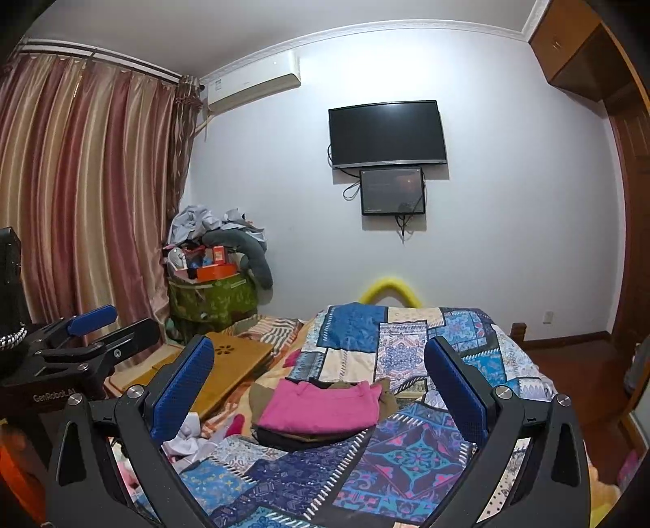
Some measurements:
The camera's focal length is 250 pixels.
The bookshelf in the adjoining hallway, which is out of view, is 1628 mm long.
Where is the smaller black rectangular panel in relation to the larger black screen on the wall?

The smaller panel is directly below the larger screen.

Tell me the distance between the camera and the wooden lap desk at pixel [228, 365]. No need to be exact.

Around 776 millimetres

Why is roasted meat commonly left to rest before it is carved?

Resting allows the meat to retain more of its juices when it is cut.

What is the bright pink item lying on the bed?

A folded piece of cloth

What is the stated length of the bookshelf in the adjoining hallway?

1628 mm

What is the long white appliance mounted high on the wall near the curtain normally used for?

It is normally used to cool the air in a room.

